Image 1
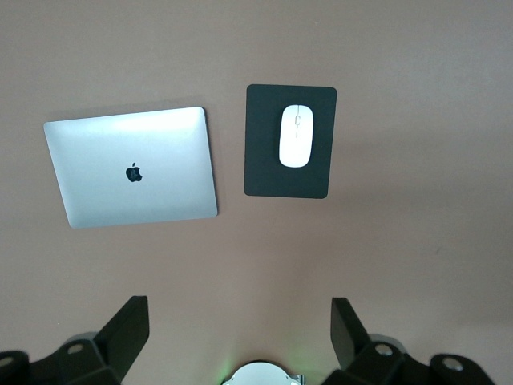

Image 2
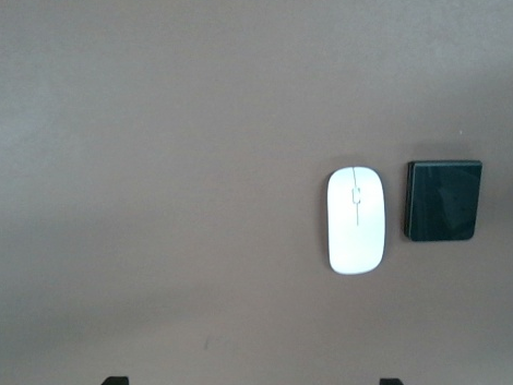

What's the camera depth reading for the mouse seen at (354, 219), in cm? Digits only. 41.9
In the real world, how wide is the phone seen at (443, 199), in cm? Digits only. 7.5
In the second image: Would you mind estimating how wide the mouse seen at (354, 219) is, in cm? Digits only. 5.8
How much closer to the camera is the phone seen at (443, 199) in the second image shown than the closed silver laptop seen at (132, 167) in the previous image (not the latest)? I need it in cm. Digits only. 16.3
